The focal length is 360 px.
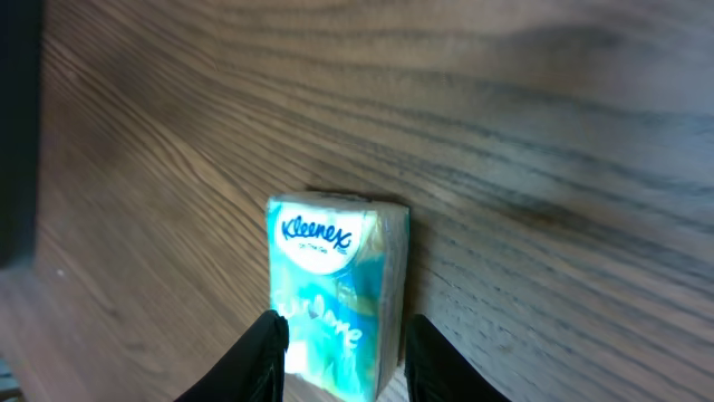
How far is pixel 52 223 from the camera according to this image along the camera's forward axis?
31.5cm

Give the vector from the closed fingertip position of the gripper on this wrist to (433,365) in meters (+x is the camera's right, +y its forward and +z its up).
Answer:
(0.015, -0.029, 0.005)

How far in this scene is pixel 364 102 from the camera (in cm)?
14.6

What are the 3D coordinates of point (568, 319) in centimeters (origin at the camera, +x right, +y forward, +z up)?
(7.1, 11.8, -4.0)

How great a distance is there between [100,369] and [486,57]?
14.67 inches

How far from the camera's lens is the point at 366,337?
0.125m

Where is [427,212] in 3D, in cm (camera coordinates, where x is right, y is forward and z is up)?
(2.8, 13.8, -0.5)

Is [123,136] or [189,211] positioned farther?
[123,136]

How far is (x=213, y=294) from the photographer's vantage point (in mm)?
212

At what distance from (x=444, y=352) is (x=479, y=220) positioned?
69mm

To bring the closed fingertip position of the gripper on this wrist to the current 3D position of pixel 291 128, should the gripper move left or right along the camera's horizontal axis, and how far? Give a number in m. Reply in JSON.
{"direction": "left", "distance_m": 0.028}

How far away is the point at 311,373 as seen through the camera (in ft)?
0.448

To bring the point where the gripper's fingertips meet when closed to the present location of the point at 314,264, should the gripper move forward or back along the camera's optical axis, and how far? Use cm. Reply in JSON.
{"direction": "forward", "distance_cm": 3.5}

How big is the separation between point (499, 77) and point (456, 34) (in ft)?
0.071

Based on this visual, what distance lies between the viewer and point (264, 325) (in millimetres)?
82

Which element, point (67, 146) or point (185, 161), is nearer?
point (185, 161)

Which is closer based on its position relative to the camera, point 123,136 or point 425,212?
point 425,212

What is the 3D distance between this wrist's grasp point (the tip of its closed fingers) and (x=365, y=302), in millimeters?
29

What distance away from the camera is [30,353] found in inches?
15.29

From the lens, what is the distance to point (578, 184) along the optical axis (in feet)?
0.367

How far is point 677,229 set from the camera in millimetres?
101

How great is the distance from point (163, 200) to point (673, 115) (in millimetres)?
244

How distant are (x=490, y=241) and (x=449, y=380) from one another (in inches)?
3.02

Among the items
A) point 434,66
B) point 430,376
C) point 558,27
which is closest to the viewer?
point 430,376

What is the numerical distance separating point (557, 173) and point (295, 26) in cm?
12.1

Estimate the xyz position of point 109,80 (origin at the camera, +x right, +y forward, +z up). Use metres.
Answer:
(-0.163, 0.239, 0.079)

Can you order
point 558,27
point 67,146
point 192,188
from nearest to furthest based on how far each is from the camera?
point 558,27 < point 192,188 < point 67,146
